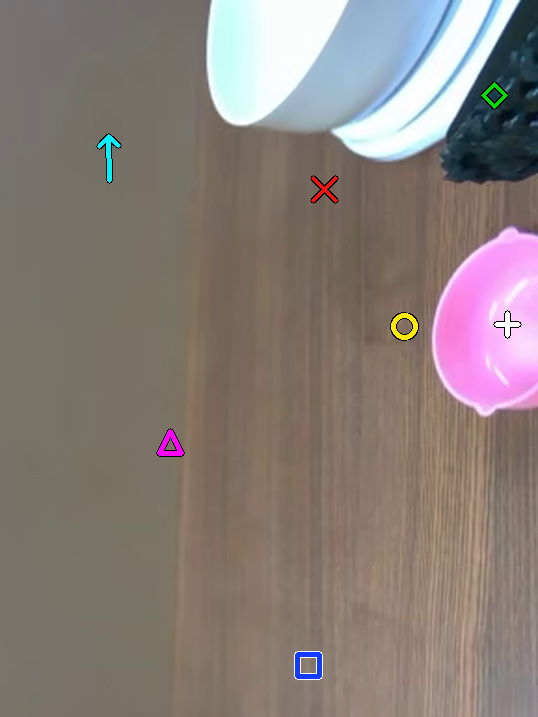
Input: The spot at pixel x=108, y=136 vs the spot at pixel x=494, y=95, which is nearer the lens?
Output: The closer one is the spot at pixel x=494, y=95.
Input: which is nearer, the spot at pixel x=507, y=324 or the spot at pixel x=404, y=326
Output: The spot at pixel x=507, y=324 is closer.
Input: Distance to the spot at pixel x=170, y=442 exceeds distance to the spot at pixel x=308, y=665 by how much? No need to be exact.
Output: The spot at pixel x=170, y=442 is 0.22 metres farther back.
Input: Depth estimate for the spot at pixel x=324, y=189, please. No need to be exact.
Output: Roughly 0.45 metres.
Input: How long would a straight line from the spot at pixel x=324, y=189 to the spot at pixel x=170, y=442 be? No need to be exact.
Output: Estimated: 0.29 metres.
